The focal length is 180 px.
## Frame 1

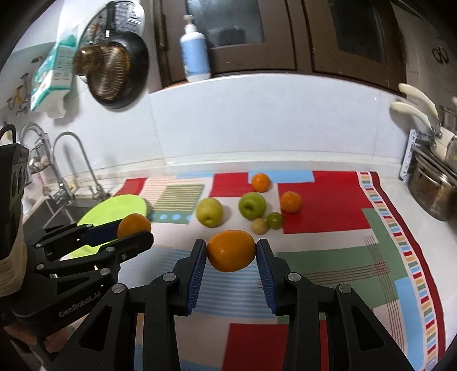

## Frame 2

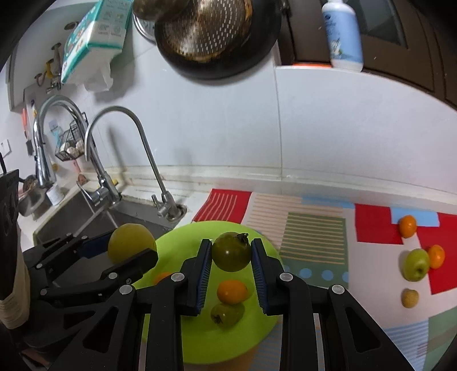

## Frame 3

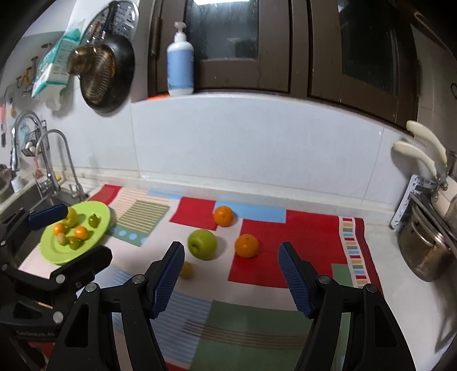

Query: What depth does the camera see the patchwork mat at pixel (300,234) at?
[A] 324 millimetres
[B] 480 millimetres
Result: [A]
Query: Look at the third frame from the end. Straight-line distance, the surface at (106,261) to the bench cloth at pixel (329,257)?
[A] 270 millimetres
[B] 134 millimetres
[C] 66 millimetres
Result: [A]
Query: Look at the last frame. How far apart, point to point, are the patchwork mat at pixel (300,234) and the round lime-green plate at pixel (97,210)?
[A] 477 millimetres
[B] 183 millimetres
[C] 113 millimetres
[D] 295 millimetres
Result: [A]
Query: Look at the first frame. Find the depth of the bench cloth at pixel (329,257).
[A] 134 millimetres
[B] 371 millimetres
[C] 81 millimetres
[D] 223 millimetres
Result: [D]
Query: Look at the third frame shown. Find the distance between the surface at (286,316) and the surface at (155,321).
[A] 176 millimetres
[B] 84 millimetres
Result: [A]
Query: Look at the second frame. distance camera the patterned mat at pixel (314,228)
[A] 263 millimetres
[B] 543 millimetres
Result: [A]
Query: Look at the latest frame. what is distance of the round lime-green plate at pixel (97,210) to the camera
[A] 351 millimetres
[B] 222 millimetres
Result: [A]
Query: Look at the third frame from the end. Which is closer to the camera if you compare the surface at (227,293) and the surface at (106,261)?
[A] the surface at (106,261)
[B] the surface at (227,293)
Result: [A]
